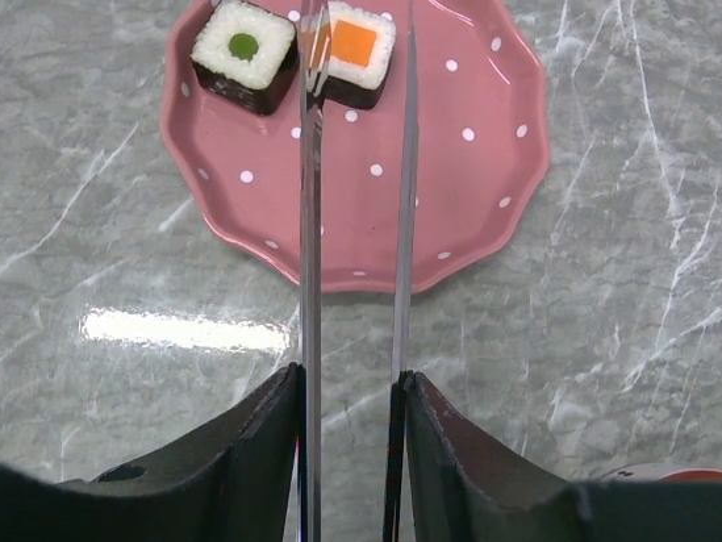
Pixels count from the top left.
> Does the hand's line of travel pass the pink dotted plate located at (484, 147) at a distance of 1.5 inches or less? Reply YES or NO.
NO.
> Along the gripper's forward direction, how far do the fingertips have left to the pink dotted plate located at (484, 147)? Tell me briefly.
About 6.6 inches along the axis.
